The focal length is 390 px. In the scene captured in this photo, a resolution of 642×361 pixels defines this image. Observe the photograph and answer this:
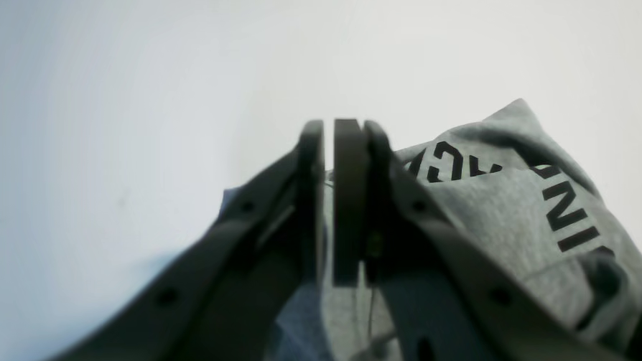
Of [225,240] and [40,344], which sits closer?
[225,240]

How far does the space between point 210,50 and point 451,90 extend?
0.195m

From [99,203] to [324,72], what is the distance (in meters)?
0.188

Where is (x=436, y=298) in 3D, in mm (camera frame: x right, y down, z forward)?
(21, 22, 71)

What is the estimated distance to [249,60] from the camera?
1.023 ft

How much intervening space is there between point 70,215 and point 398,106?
0.804 feet

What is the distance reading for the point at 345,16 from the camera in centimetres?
32.2

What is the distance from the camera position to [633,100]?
28.2cm

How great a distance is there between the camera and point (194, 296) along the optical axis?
63 millimetres

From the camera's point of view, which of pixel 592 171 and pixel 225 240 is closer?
pixel 225 240

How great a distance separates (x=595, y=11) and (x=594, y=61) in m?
0.053

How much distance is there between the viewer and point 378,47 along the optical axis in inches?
12.23

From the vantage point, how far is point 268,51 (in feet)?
1.029

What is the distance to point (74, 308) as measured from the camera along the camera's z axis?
0.255 meters

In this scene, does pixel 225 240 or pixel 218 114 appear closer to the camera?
pixel 225 240

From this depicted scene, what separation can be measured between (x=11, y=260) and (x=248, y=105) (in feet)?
0.617

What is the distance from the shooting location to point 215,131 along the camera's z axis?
0.957ft

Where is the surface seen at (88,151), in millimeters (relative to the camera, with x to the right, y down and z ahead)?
(-169, -21, 291)

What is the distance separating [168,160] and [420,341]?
249 millimetres

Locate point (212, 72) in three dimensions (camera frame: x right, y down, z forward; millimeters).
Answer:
(-85, -86, 310)

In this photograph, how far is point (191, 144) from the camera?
28.9 cm
